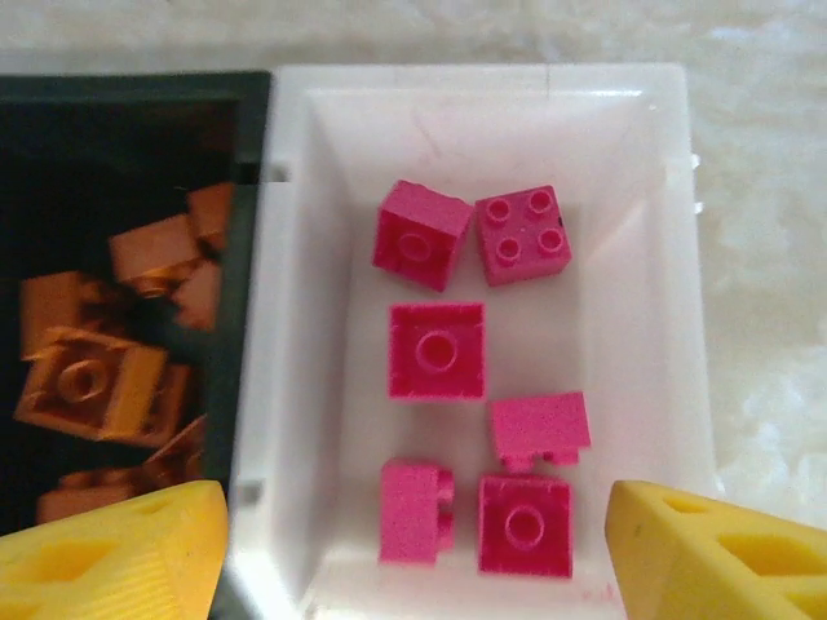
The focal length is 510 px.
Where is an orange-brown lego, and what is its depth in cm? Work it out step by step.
Location: (157, 255)
Endpoints: (116, 272), (196, 247)
Size in pixels = sqrt((196 - 116)^2 + (272 - 247)^2) = 84 px
Physical size: about 3.2 cm
Distance from the camera = focal length * physical size / size in pixels = 510 * 3.2 / 84 = 19.4 cm
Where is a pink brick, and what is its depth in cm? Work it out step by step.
Location: (523, 239)
Endpoints: (514, 193), (531, 278)
Size in pixels = sqrt((531 - 514)^2 + (278 - 193)^2) = 87 px
Physical size: about 3.4 cm
Distance from the camera = focal length * physical size / size in pixels = 510 * 3.4 / 87 = 19.9 cm
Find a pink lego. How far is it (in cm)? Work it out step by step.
Location: (423, 222)
Endpoints: (403, 276), (435, 191)
Size in pixels = sqrt((435 - 403)^2 + (276 - 191)^2) = 91 px
Physical size: about 3.6 cm
Distance from the camera = focal length * physical size / size in pixels = 510 * 3.6 / 91 = 20.2 cm
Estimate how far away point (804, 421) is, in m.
0.196
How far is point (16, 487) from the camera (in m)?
0.192
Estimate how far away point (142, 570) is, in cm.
6.6
